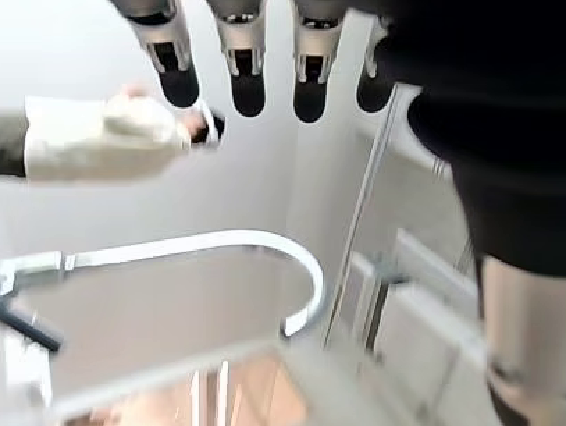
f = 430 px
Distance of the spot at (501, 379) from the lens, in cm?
Approximately 7.1 cm.
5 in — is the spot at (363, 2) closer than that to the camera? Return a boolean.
True
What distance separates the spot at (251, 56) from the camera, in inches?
6.1 in from the camera.
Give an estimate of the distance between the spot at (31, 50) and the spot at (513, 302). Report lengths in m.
My estimate is 2.041 m.
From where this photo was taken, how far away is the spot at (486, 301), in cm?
Estimated at 6.8 cm.
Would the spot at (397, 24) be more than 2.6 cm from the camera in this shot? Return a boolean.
True
